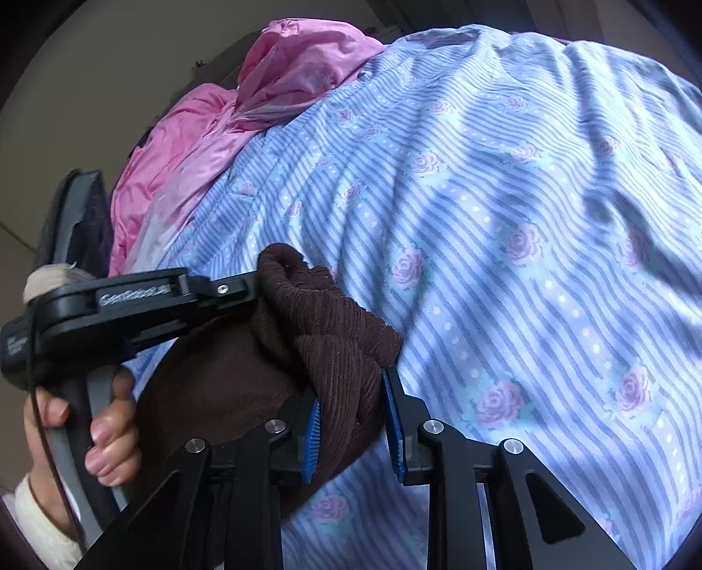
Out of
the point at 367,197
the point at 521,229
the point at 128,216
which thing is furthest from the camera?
the point at 128,216

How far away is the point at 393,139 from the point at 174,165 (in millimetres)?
614

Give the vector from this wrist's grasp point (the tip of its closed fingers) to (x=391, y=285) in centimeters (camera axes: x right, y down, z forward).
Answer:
(1.8, -4.5, 1.3)

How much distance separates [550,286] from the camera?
0.096 m

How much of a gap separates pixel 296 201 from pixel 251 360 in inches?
5.71

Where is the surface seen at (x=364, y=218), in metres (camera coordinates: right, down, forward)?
(0.007, -0.054, 0.169)

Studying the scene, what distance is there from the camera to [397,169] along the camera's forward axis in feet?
0.562

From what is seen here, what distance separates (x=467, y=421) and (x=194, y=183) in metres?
0.486

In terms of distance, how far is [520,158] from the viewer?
12.2 centimetres

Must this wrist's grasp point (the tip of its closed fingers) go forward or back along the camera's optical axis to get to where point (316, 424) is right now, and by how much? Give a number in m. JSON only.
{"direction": "back", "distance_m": 0.041}

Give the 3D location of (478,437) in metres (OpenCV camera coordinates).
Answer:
(0.050, 0.055, 0.093)

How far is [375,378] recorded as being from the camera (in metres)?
0.110

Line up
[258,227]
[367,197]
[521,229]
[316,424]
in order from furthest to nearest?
[258,227] > [367,197] > [521,229] > [316,424]

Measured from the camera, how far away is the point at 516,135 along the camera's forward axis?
0.129 meters

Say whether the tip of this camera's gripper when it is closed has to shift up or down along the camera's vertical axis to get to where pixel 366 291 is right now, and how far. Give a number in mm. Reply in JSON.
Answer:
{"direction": "up", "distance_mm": 42}

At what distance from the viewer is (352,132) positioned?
0.228m

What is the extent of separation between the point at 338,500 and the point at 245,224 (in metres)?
0.258

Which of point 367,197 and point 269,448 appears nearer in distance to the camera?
point 269,448

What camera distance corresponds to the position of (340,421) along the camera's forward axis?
96 mm

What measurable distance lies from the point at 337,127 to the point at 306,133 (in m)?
0.039

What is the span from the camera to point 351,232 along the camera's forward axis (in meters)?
0.171

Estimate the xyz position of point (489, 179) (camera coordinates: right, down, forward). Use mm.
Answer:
(77, -69, 129)

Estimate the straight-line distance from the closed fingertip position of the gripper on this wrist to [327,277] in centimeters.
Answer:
6.2

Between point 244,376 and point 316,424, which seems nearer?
point 316,424

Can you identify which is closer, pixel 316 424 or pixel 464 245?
pixel 316 424

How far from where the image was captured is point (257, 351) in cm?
14.9

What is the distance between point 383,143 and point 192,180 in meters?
0.354
